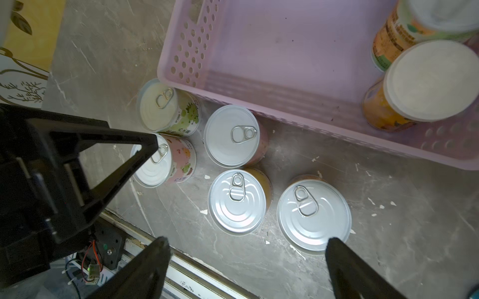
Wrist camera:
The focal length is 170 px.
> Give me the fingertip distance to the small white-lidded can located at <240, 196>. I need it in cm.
Approximately 11.1 cm.
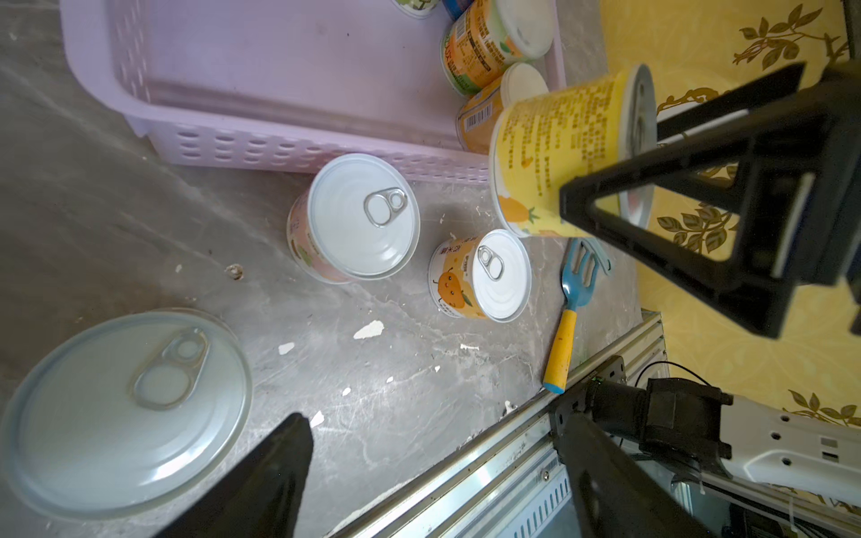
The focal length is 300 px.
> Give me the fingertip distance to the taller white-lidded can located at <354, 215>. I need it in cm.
Approximately 12.9 cm.
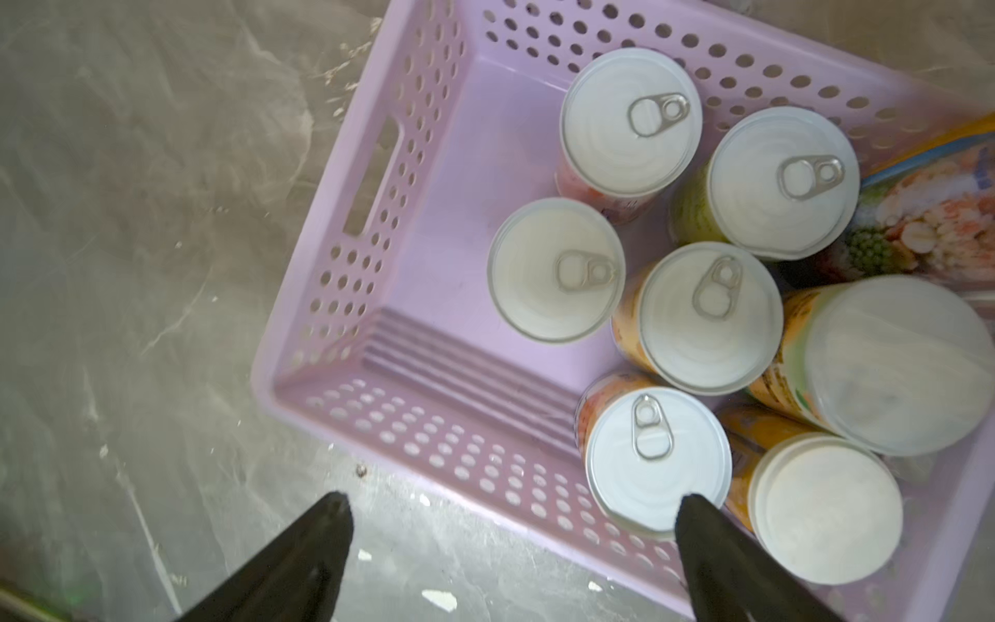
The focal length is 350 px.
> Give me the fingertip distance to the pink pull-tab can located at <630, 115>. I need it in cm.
Approximately 19.0 cm.
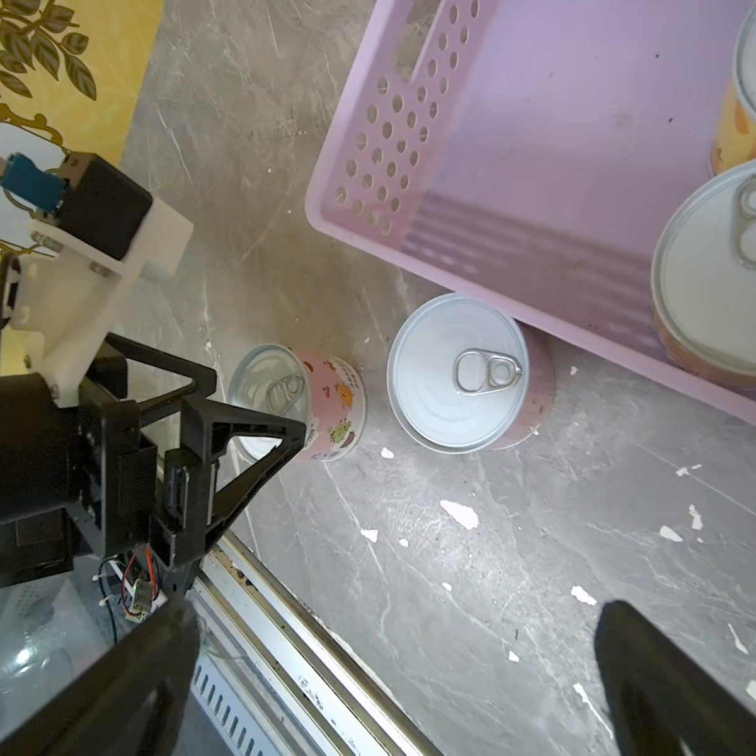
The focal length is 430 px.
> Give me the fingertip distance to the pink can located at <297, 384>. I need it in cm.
Approximately 18.7 cm.
